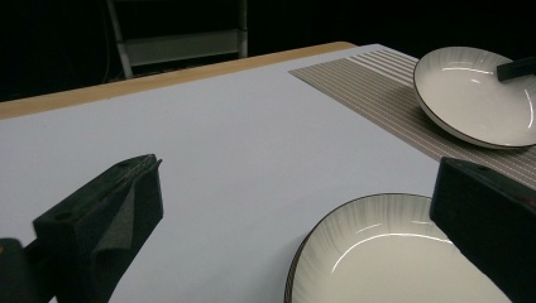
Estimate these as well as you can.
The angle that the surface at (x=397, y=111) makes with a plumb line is 89 degrees.
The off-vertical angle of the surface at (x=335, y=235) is 39 degrees.
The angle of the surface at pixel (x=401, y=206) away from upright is 33 degrees.
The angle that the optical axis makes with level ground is 38 degrees.
